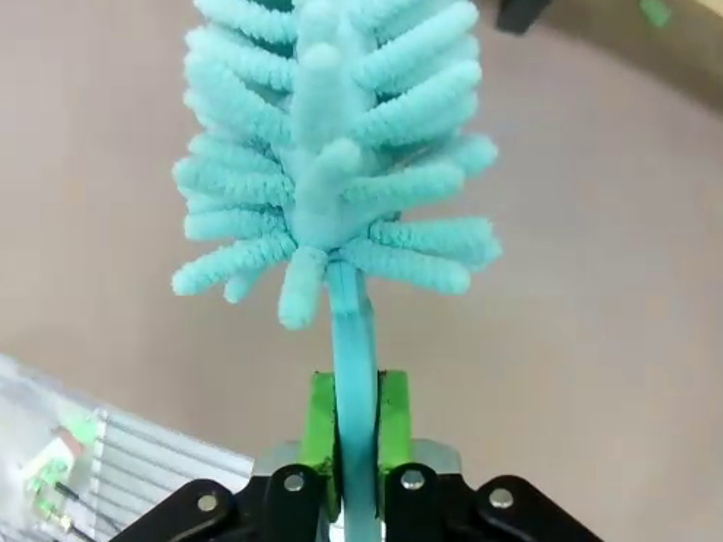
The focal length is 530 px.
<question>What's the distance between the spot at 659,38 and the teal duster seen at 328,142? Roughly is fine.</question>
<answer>About 41 cm.</answer>
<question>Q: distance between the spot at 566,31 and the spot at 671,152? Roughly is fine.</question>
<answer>About 13 cm.</answer>
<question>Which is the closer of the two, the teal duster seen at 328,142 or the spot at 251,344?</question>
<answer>The teal duster seen at 328,142.</answer>
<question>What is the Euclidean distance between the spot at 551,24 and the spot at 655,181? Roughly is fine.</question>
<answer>About 15 cm.</answer>
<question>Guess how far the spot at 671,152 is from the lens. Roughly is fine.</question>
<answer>About 38 cm.</answer>
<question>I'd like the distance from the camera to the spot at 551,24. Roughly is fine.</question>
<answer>About 37 cm.</answer>
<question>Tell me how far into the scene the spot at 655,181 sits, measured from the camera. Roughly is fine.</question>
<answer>About 38 cm.</answer>
